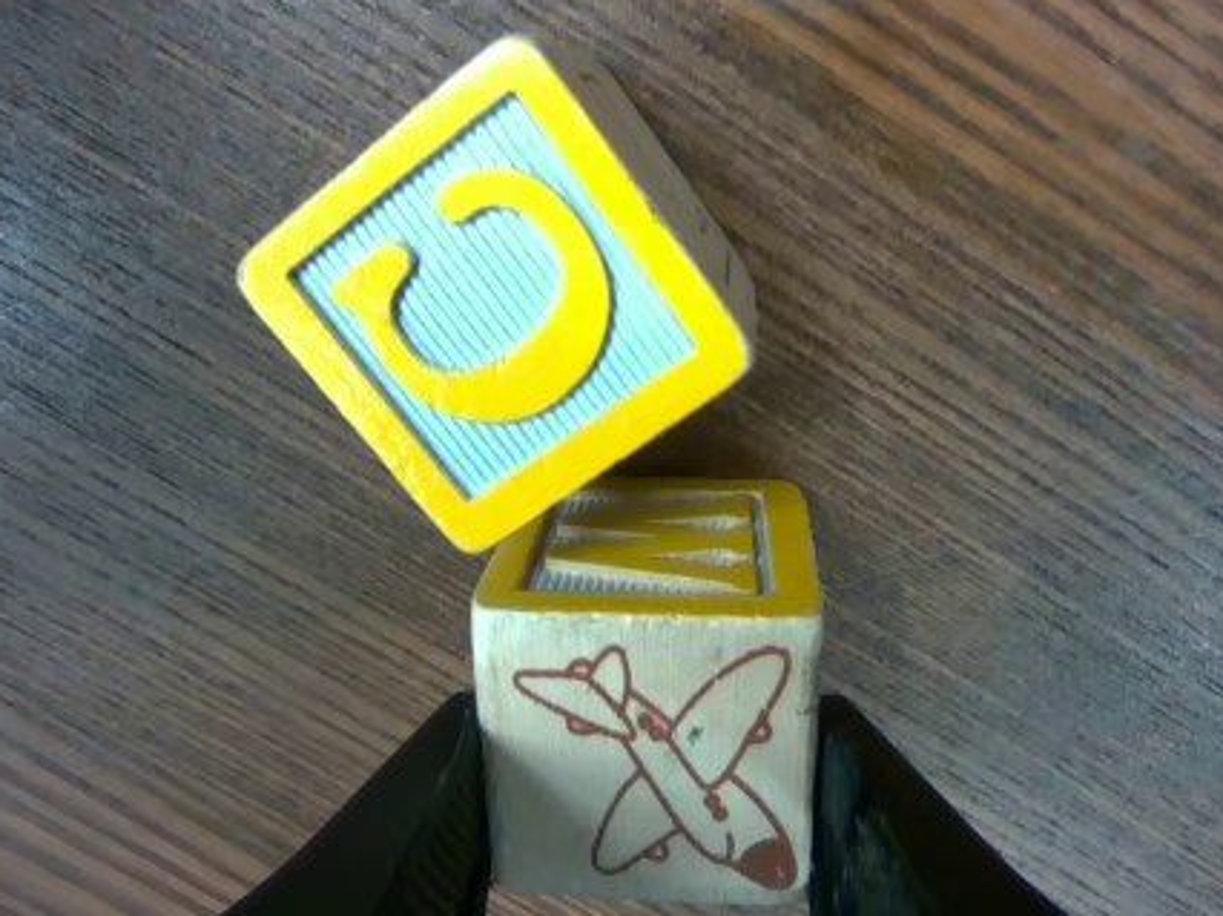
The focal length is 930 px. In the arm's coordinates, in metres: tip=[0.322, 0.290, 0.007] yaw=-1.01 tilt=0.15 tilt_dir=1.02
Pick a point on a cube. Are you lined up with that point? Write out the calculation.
Cube: pixel (644, 627)
Spot straight below the gripper: (649, 738)
Gap right in the picture ≈ 0.001 m
Gap up in the picture ≈ 0.020 m
Picture right, in the arm's axes = (cos(yaw), sin(yaw)) = (cos(-1.01), sin(-1.01)) = (0.532, -0.847)
Picture up, in the arm's axes = (-sin(yaw), cos(yaw)) = (0.847, 0.532)
Move = gap right * picture right + gap up * picture up = 0.001 * (0.532, -0.847) + 0.020 * (0.847, 0.532) = (0.017, 0.010) m
Target = tip + move = (0.322, 0.290) + (0.017, 0.010) = (0.339, 0.300) m
Distance to move = sqrt(0.017^2 + 0.010^2) = 0.01972 m
Lined up (within 0.02 m)? 0.01972 < 0.02, so yes
